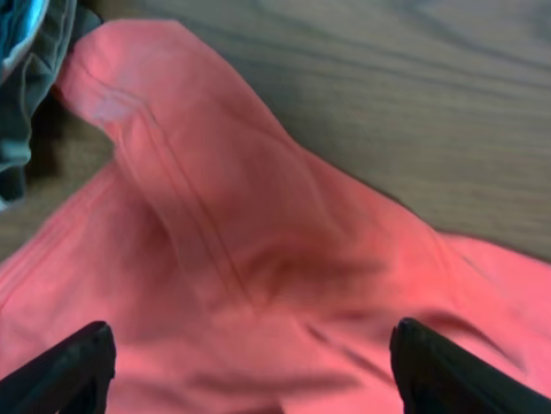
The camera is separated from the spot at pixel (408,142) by 21.3 centimetres.
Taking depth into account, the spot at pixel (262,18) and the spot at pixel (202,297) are 16.1 centimetres apart.
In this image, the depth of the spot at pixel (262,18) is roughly 21.8 centimetres.
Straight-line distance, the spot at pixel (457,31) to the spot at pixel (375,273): 16.5 centimetres.
